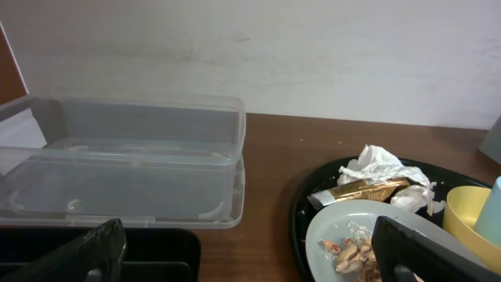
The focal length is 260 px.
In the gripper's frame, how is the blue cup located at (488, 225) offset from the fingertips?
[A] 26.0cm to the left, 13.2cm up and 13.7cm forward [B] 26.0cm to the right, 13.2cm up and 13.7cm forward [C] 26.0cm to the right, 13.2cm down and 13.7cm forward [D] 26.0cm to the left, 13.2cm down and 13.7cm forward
C

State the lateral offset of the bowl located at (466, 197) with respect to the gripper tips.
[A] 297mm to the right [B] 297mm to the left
A

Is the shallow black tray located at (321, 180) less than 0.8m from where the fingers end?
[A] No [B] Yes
B

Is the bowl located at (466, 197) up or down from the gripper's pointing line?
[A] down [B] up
A

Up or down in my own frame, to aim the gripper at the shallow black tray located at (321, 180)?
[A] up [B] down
B

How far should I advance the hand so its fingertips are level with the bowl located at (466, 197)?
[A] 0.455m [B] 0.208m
B

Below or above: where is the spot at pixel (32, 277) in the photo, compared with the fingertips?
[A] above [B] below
B

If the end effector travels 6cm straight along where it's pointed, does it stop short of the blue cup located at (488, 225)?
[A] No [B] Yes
B

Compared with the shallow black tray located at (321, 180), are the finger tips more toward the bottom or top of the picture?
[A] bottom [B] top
A

